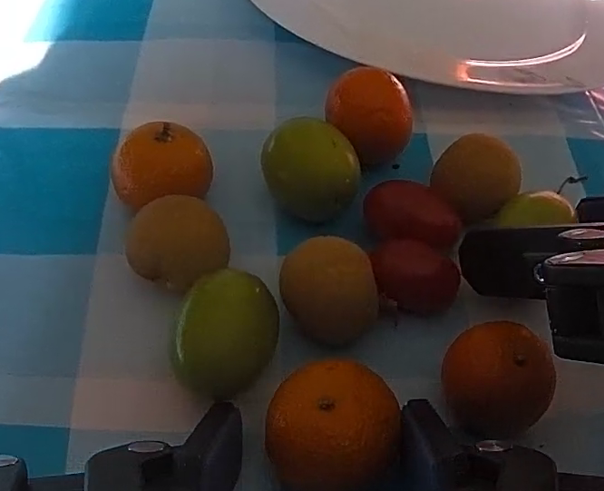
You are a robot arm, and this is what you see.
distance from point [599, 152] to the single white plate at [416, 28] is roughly 9.7 centimeters
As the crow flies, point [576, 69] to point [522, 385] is 16.1 centimeters.
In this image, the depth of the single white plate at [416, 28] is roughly 28.4 centimeters.
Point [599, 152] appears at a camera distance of 24.6 centimeters.
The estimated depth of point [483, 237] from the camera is 17.9 centimeters.
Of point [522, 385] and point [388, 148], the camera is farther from point [388, 148].
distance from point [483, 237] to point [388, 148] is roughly 5.4 centimeters
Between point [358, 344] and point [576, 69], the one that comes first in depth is point [358, 344].
